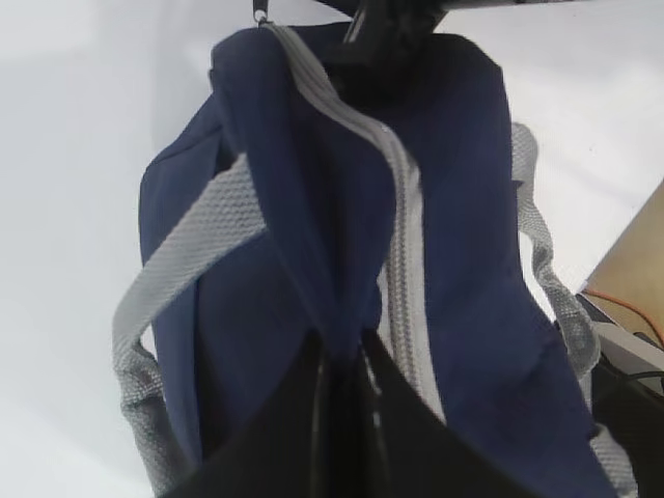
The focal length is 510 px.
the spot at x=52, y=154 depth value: 0.37 m
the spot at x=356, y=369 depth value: 0.10 m
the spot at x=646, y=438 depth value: 0.65 m
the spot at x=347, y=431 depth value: 0.10 m
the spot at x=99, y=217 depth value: 0.37 m
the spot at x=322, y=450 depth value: 0.07 m
